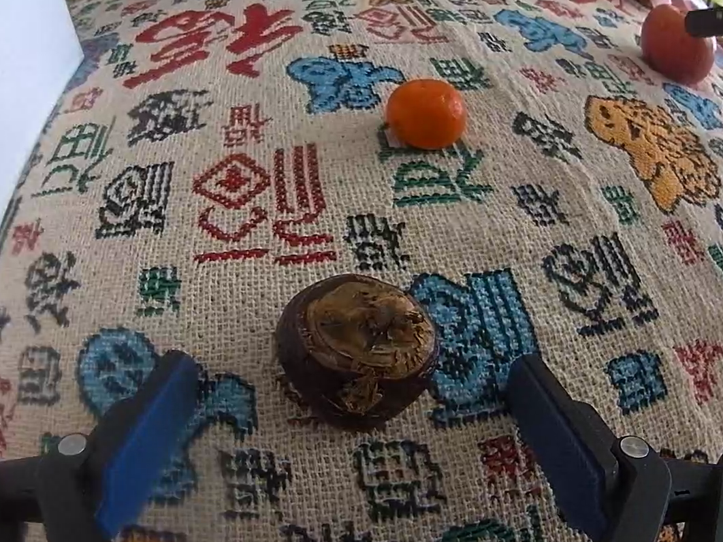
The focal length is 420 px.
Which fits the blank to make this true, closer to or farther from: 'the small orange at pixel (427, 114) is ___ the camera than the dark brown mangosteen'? farther from
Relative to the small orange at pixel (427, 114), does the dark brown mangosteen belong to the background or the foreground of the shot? the foreground
